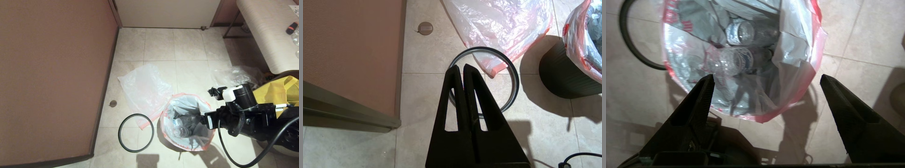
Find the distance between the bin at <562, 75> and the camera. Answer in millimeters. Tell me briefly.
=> Estimated at 621 mm.
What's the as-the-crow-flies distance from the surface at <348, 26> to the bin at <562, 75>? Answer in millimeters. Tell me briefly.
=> About 599 mm, straight-line.
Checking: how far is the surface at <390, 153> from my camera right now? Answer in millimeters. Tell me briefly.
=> Roughly 654 mm.
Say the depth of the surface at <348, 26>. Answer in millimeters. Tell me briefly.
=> Somewhere near 279 mm.
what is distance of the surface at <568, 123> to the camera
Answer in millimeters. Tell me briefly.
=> I'd say 714 mm.
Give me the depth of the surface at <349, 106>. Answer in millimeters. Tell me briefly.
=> It's about 264 mm away.
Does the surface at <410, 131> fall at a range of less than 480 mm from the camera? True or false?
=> false
